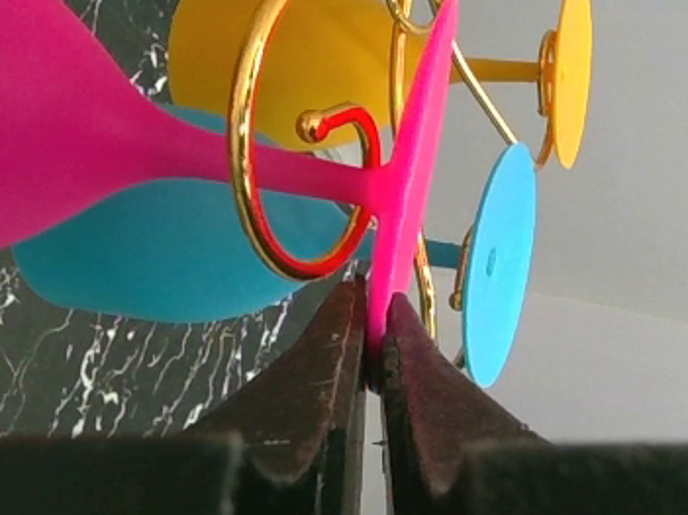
Out of the spot at x=367, y=10 and the spot at x=102, y=476, the one further from the camera is the spot at x=367, y=10.
The spot at x=624, y=24 is at a depth of 544 mm.
The Euclidean distance from the spot at x=102, y=476 to the spot at x=367, y=10 measures 305 mm.
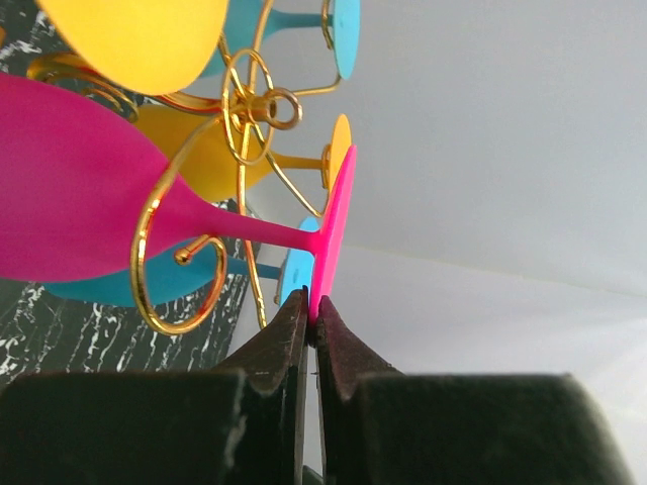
Out of the spot at x=472, y=28 and the spot at x=109, y=231, the one further from the camera is the spot at x=472, y=28.
The spot at x=228, y=386 is at a depth of 33 mm.
The Euclidean distance from the spot at x=228, y=386 to the spot at x=109, y=231 measures 125 mm.
